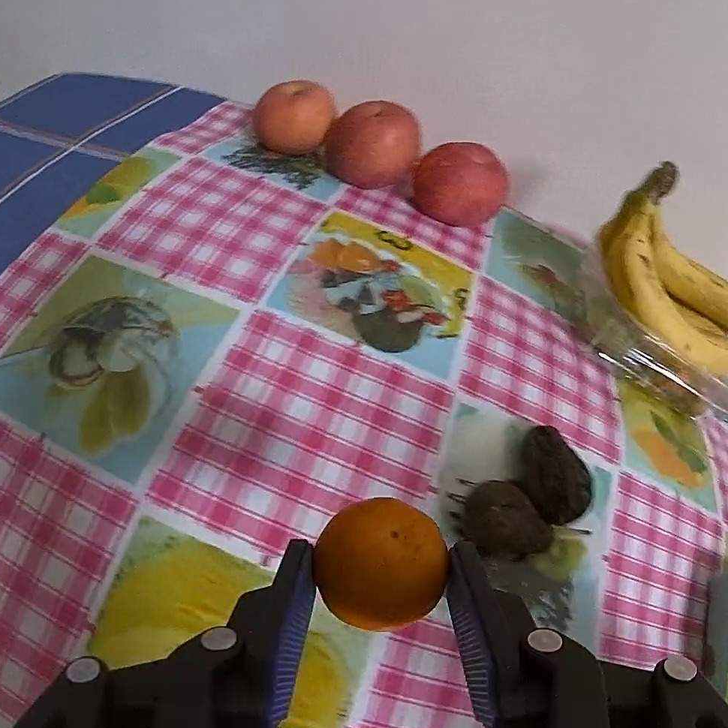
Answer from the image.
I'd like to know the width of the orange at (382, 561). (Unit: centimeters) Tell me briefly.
Maybe 3.3 cm.

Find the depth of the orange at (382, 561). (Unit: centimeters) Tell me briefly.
10.2 cm from the camera.

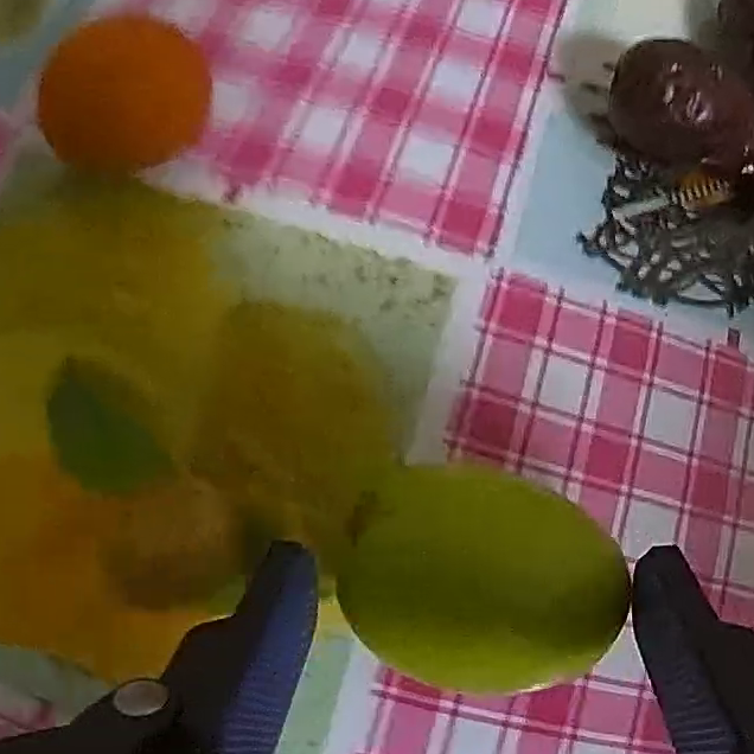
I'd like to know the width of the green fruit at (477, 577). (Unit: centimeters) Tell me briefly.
Maybe 4.4 cm.

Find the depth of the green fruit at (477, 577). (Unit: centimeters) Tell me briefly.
10.5 cm from the camera.

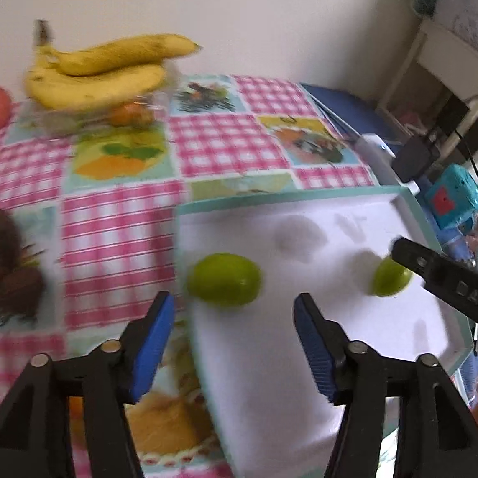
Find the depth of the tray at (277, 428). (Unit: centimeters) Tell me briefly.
14.7 cm from the camera.

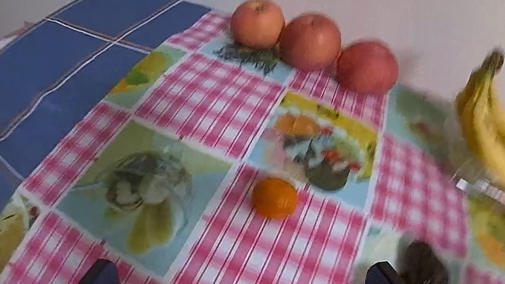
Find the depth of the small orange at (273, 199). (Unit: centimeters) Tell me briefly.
21.7 cm from the camera.

